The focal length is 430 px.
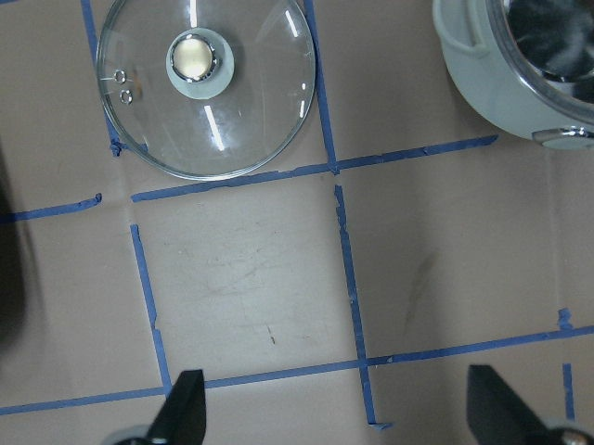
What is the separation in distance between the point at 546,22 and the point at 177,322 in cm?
51.2

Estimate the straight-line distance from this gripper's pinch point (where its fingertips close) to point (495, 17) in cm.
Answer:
31.1

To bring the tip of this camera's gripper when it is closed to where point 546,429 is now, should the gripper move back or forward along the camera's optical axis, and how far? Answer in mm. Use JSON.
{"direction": "back", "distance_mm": 49}

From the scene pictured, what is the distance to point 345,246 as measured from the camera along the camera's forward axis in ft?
1.635

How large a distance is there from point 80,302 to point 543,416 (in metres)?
0.579

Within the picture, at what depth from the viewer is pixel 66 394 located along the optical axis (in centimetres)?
53.4

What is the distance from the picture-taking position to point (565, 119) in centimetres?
34.7

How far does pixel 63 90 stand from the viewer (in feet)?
1.578

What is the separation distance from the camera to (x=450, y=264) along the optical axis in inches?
19.59

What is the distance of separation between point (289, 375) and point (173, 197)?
0.839 ft

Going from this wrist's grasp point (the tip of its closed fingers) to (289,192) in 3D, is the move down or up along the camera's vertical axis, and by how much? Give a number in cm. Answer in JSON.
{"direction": "up", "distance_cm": 9.2}

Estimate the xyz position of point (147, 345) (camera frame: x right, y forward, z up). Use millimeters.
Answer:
(-187, 522, -151)

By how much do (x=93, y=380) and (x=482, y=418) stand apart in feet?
1.719

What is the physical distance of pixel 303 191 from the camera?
49.0cm

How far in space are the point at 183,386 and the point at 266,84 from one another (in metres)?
0.397

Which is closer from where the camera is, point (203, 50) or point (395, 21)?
point (203, 50)

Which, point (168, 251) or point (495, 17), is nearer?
point (495, 17)

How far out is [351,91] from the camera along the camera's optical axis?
0.473 m

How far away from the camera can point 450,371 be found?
1.695 ft

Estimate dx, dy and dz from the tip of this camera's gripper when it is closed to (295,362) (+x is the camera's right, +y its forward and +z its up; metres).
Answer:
(-0.018, 0.359, -0.112)

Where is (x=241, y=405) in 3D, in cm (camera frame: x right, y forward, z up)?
(-7.3, 53.0, -22.8)

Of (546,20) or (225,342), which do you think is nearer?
(546,20)

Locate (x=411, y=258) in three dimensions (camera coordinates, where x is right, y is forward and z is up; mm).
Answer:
(128, 498, -42)

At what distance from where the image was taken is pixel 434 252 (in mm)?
496

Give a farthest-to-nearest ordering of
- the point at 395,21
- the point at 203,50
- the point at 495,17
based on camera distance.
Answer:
the point at 395,21 > the point at 203,50 > the point at 495,17

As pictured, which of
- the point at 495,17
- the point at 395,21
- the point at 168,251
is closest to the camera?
the point at 495,17

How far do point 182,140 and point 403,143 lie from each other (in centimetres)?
24.8
